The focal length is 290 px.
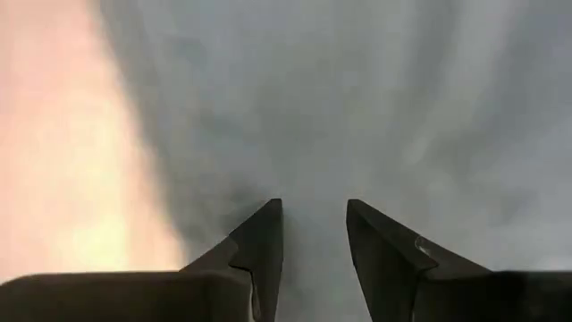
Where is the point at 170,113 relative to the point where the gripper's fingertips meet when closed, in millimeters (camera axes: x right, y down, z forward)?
(-60, -40, 11)

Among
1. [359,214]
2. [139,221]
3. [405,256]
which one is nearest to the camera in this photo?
[405,256]

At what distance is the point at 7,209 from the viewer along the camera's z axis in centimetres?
13.1

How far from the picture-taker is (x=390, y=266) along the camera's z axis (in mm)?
70

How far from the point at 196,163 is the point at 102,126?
46 mm

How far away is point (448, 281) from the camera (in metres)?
0.05

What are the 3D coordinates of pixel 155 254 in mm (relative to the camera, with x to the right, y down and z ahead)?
(-65, 45, 141)

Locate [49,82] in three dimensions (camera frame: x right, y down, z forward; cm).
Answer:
(-10.0, -3.4, 12.0)

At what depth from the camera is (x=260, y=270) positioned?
0.215ft

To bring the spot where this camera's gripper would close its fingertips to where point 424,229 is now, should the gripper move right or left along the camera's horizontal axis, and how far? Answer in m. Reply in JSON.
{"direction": "right", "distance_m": 0.056}

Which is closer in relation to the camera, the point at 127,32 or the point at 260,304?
the point at 260,304

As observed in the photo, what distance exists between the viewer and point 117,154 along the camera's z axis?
0.428ft

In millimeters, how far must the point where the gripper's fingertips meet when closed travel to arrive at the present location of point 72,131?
112

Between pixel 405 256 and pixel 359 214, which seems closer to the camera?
pixel 405 256

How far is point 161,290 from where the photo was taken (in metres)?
0.04

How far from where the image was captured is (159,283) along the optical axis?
0.116 feet

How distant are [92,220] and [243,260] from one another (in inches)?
4.44

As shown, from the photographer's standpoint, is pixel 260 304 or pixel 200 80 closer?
pixel 260 304

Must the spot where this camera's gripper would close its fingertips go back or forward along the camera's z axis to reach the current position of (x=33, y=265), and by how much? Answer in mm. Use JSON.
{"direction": "forward", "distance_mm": 29}

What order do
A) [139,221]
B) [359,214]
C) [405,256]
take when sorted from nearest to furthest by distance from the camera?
[405,256], [359,214], [139,221]

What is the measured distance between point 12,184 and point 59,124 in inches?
1.42

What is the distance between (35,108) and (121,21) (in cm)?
5.3

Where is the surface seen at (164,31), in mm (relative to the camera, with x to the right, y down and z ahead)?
(-49, -52, 113)

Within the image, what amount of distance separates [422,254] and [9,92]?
0.16 meters

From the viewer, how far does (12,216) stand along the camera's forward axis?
0.13 metres

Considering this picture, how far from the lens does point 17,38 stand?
0.378ft

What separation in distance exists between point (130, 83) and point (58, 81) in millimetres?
30
